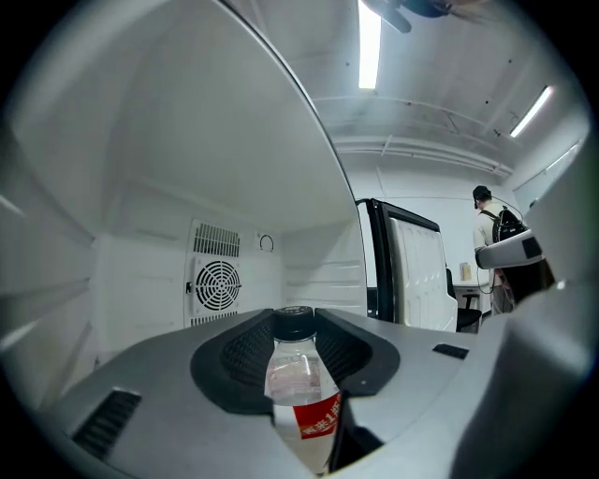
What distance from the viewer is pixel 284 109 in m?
0.090

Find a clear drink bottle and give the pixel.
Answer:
(301, 398)

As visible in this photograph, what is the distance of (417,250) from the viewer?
1.079 ft

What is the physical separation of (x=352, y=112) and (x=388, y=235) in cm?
273.4

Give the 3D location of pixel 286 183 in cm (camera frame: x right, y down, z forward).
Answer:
(-1.7, -7.6, 18.6)

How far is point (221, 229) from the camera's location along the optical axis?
237 mm

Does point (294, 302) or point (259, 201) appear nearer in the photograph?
point (259, 201)

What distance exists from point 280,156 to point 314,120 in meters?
0.052

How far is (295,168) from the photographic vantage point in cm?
15.9

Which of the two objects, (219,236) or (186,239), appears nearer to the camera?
(186,239)

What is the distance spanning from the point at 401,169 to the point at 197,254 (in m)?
3.117

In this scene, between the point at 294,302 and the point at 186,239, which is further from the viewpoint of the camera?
the point at 294,302

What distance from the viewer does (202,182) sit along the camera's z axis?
0.155 m

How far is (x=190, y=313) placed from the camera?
161 millimetres

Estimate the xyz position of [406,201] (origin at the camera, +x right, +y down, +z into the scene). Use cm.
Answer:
(179.9, -63.5, 199.6)

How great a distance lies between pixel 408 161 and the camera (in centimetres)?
214.8

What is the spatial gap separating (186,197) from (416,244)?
0.533m

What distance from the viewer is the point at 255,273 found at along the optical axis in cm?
28.8
